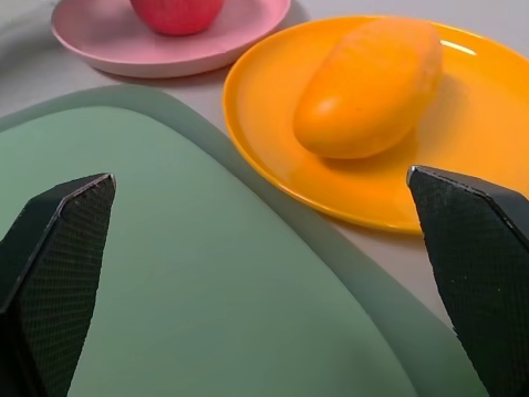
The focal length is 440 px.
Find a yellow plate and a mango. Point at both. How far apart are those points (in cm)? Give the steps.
Yellow plate: pixel (499, 123), depth ≈ 25.3 cm
Mango: pixel (370, 93), depth ≈ 21.5 cm
Difference across the image ≈ 9.0 cm
Depth difference = 25.3 - 21.5 = 3.8 cm
Total distance = sqrt(difference across the image^2 + depth difference^2) = sqrt(9.0^2 + 3.8^2) = 9.8 cm
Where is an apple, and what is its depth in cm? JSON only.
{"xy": [179, 4], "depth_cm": 32.3}
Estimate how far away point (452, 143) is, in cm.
24.5
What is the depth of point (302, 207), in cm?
22.2
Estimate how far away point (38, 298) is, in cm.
6.3
